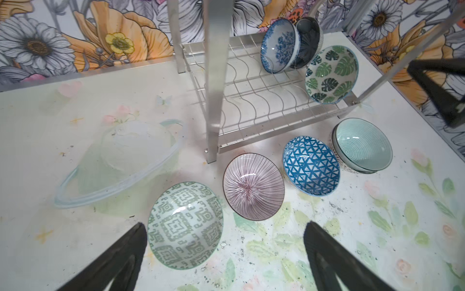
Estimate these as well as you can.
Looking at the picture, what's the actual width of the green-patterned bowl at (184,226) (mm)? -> 119
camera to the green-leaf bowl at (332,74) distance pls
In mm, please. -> 421
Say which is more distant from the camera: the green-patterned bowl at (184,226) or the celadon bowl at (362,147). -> celadon bowl
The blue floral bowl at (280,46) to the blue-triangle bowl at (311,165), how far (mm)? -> 316
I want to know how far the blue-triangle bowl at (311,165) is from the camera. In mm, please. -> 366
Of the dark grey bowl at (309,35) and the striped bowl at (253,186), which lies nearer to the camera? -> striped bowl
